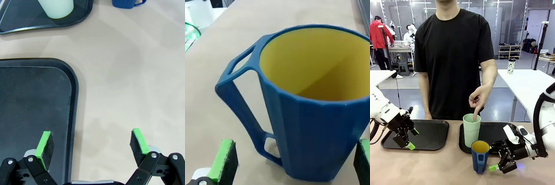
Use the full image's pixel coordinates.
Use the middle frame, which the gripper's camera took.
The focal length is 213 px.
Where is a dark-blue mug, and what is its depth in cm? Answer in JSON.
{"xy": [314, 118], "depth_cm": 9.9}
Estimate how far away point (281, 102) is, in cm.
10.0
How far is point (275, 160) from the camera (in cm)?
18.8
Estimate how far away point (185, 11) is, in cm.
58.0
